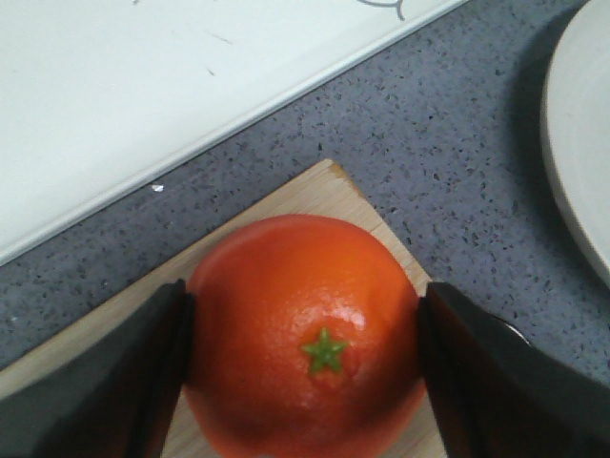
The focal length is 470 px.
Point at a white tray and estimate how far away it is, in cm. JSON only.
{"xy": [125, 86], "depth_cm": 19.7}
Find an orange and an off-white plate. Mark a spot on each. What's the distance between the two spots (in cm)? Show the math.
Orange: pixel (305, 334), depth ≈ 10.2 cm
Off-white plate: pixel (581, 143), depth ≈ 21.4 cm
Difference across the image ≈ 13.8 cm
Depth difference = 21.4 − 10.2 = 11.2 cm
Straight-line distance = √(difference across the image² + depth difference²) = √(13.8² + 11.2²) = 17.8 cm
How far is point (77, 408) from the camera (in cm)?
6.8
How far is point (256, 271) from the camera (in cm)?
11.2
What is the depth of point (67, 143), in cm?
18.5
